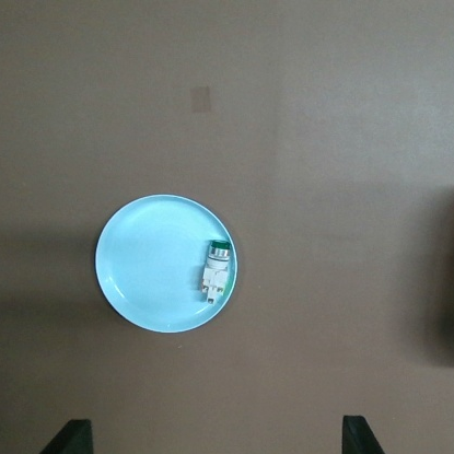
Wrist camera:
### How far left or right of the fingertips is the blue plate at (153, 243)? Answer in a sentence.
To line the gripper up with the blue plate at (153, 243), it needs to move 11.4 centimetres to the left.

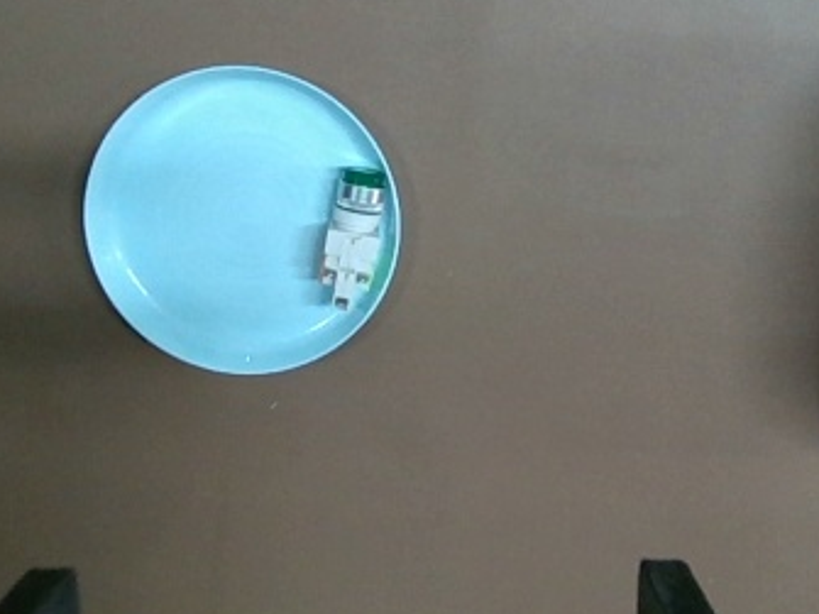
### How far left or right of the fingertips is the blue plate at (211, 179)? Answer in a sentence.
To line the gripper up with the blue plate at (211, 179), it needs to move 11.7 centimetres to the left.

